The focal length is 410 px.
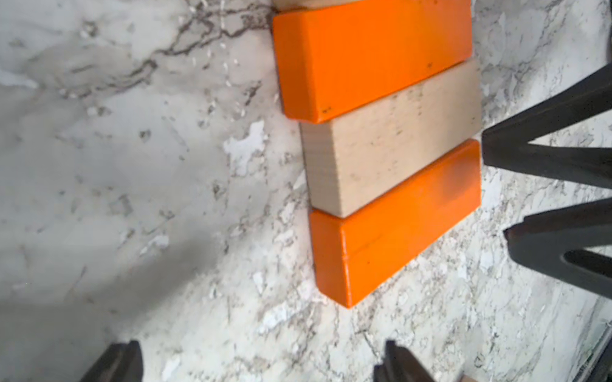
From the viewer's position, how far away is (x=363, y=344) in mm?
176

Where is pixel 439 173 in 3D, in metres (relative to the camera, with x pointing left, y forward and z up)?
(-0.048, 0.158, 0.007)

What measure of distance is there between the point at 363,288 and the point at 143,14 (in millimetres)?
103

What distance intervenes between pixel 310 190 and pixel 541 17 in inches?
7.73

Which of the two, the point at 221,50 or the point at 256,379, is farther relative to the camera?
the point at 256,379

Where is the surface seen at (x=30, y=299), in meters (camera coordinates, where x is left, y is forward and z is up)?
(0.058, 0.083, -0.021)

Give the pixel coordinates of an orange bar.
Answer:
(371, 48)

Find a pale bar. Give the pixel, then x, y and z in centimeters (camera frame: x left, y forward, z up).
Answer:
(392,142), at (-2.7, 13.6, 1.6)

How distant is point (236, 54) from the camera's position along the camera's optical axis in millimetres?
106

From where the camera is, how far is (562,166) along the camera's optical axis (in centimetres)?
17.5

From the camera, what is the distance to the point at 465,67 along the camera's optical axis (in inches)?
6.14

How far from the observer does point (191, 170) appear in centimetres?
10.4

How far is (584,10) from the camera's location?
0.956ft

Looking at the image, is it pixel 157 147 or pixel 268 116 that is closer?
pixel 157 147

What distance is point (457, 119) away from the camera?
161mm

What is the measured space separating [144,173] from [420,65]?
0.092 meters

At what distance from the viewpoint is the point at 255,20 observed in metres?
0.108

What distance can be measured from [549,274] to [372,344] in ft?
0.225

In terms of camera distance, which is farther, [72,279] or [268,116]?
[268,116]
